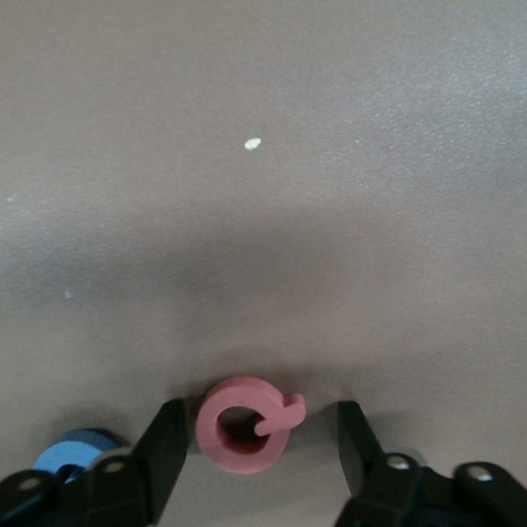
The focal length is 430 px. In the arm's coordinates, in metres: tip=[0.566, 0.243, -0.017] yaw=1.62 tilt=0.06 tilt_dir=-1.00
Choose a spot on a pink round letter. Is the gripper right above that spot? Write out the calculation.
Pink round letter: pixel (250, 423)
Going straight down, the gripper lands at: (261, 419)
Error right in the picture ≈ -0.003 m
Error up in the picture ≈ 0.005 m
Picture right, in the arm's axes = (cos(yaw), sin(yaw)) = (cos(1.62), sin(1.62)) = (-0.049, 0.999)
Picture up, in the arm's axes = (-sin(yaw), cos(yaw)) = (-0.999, -0.049)
Move = error right · picture right + error up · picture up = -0.003 · (-0.049, 0.999) + 0.005 · (-0.999, -0.049) = (-0.005, -0.003) m
Goal = tip + move = (0.566, 0.243) + (-0.005, -0.003) = (0.561, 0.240) m
Length of the move = √((-0.005)² + (-0.003)²) = 0.006 m
Lined up (within 0.02 m)? 0.006 < 0.02, so yes
